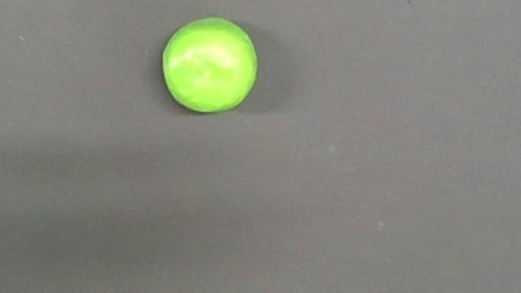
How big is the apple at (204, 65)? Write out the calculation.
Real size ~ 7.6 cm
Opposite edges: (161, 65), (257, 65)
Apparent size = 257 - 161 = 96 px
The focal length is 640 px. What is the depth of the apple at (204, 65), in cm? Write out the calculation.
Distance = focal length * real size / apparent size = 640 * 7.6 / 96 = 50.7 cm
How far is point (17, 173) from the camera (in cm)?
58.6
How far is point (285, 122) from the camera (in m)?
0.58
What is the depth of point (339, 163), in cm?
58.5
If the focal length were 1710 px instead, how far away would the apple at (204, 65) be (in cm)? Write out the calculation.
Distance = focal length * real size / apparent size = 1710 * 7.6 / 96 = 135.4 cm
